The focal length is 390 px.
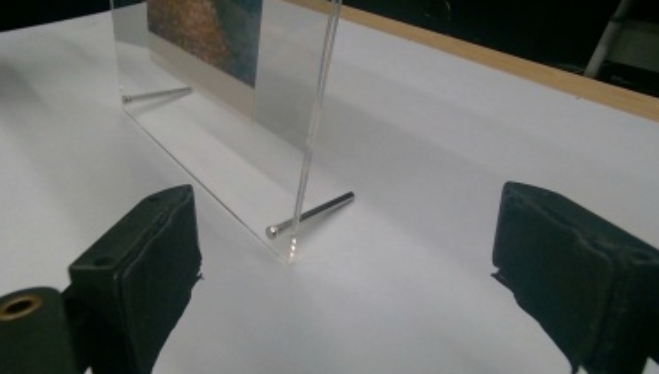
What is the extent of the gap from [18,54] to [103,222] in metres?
0.344

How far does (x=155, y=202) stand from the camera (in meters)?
0.085

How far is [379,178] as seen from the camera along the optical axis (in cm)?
28.8

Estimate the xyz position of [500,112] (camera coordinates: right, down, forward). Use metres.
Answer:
(0.158, -0.069, 0.364)

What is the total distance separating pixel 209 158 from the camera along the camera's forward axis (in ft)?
0.984

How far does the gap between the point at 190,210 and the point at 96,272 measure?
0.032 m

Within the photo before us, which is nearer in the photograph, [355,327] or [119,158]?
[355,327]

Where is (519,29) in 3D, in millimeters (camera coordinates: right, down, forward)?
(878, -730, 1803)

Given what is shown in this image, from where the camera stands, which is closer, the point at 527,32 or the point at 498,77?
the point at 498,77

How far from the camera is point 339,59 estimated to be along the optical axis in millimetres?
445

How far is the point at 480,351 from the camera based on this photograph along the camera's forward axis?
19.3cm

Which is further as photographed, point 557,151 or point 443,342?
point 557,151

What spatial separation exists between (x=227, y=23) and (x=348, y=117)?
0.518ft

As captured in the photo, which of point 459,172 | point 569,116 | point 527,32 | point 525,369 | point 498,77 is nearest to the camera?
point 525,369

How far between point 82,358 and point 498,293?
20.8cm

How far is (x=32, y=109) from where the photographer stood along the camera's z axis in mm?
348

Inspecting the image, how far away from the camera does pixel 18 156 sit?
293mm

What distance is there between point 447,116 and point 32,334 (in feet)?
1.146

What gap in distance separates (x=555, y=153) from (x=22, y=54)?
57.6 cm

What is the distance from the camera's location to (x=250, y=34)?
203 millimetres

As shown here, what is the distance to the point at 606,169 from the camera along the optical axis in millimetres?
304

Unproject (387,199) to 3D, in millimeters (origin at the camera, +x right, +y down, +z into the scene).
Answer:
(40, 9, 271)

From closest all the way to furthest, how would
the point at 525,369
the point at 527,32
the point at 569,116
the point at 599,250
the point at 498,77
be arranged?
the point at 599,250
the point at 525,369
the point at 569,116
the point at 498,77
the point at 527,32
